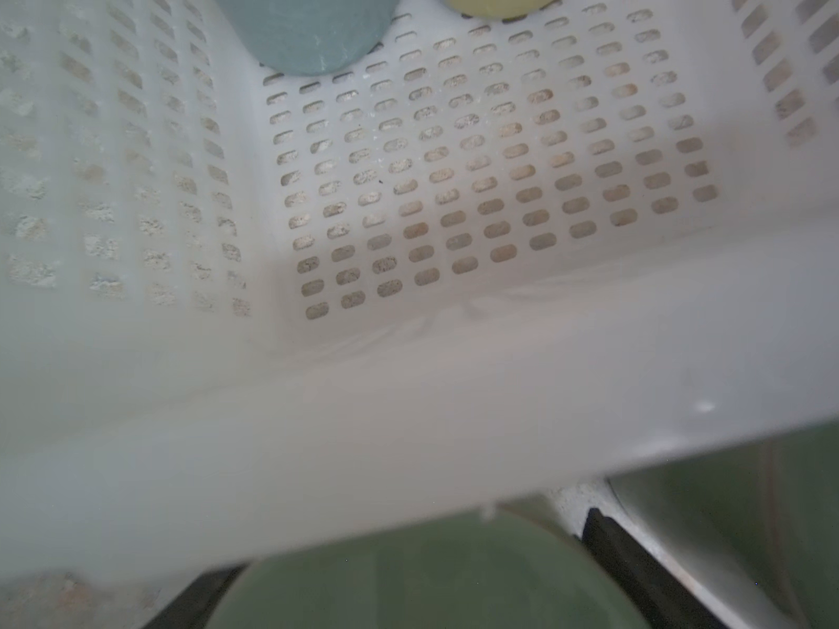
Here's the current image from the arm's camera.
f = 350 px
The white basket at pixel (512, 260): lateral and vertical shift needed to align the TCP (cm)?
Right 2.7 centimeters, then up 4.8 centimeters.
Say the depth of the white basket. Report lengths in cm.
Approximately 13.7 centimeters.
